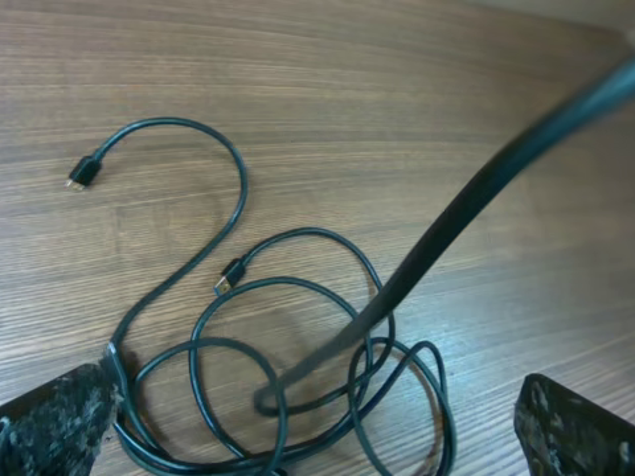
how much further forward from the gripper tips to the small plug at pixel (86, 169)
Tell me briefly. I'd say 9.3 in.
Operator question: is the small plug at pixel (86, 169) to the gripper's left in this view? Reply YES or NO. YES
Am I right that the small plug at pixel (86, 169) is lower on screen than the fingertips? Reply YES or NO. NO.
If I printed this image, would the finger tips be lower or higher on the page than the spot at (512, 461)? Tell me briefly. In the image, the finger tips appear higher than the spot at (512, 461).
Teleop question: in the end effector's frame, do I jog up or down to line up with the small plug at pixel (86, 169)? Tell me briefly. It's down in the gripper's frame.
